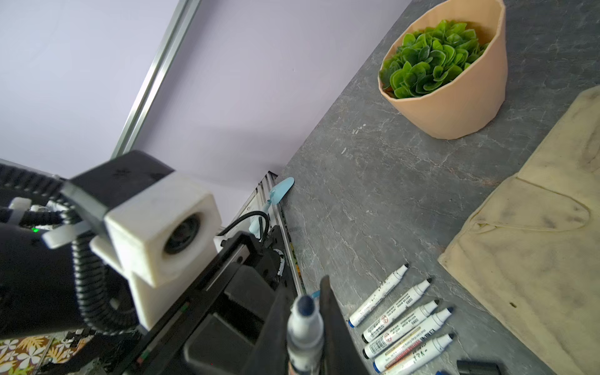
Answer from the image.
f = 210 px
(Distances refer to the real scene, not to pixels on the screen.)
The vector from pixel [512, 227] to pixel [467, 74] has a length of 0.162 m.
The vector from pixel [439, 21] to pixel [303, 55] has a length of 0.339 m.
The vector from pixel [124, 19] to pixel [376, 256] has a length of 0.638 m.
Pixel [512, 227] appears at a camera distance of 0.231 m.
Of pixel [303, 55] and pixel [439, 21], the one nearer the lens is pixel [439, 21].
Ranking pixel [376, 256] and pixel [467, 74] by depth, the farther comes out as pixel [376, 256].
